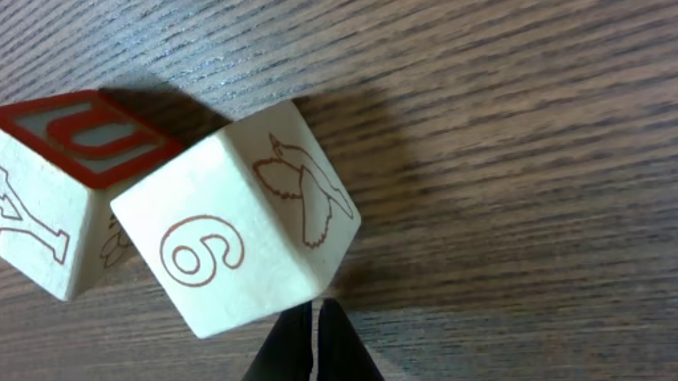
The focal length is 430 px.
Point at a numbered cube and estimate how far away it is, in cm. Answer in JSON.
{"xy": [67, 148], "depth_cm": 8.3}
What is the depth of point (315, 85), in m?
0.088
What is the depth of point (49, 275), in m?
0.086
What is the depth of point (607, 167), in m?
0.075
